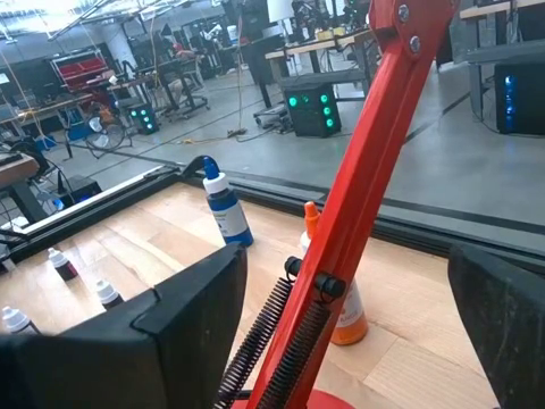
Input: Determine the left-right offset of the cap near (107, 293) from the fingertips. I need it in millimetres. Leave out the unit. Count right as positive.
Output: -231
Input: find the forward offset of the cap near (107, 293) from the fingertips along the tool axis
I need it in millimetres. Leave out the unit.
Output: 230
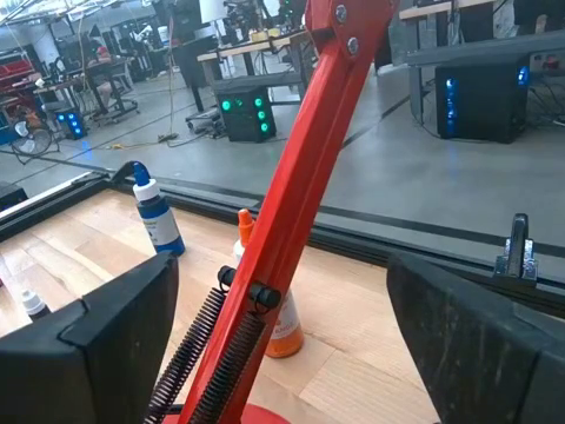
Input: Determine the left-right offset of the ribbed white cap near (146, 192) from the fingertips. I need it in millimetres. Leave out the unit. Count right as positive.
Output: -127
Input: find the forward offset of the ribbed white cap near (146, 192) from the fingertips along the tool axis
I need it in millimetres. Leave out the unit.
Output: 307
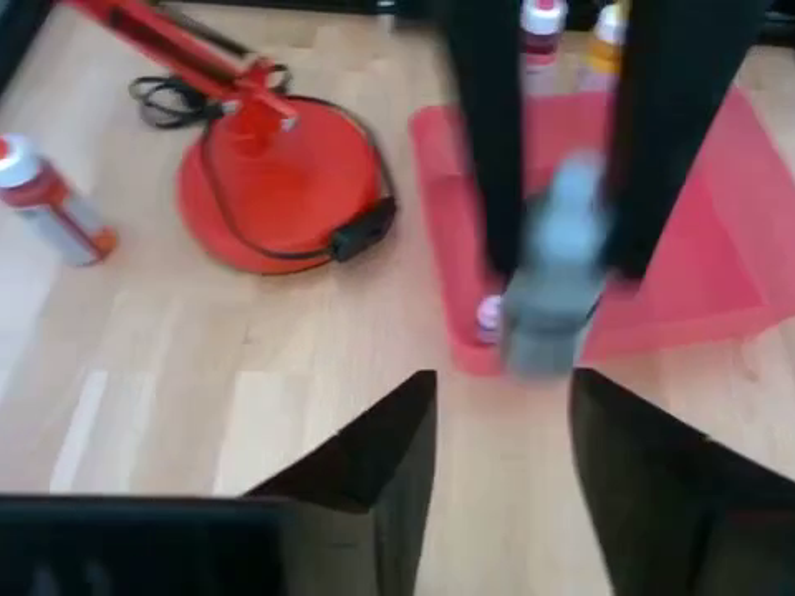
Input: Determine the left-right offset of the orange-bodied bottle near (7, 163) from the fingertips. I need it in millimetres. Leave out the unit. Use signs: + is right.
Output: -258
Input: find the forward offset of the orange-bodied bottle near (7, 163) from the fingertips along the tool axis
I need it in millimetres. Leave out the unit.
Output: 207
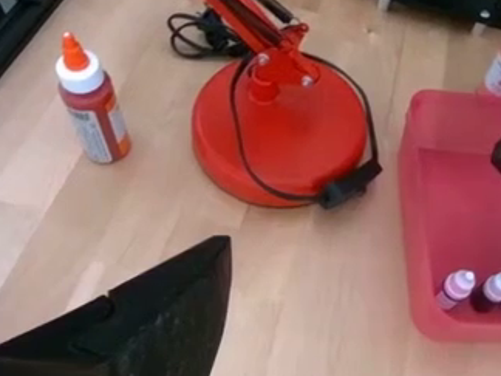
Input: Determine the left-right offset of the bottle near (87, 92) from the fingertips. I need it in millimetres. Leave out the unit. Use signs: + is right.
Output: -165
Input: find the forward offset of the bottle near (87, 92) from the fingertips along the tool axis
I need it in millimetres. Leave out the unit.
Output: 235
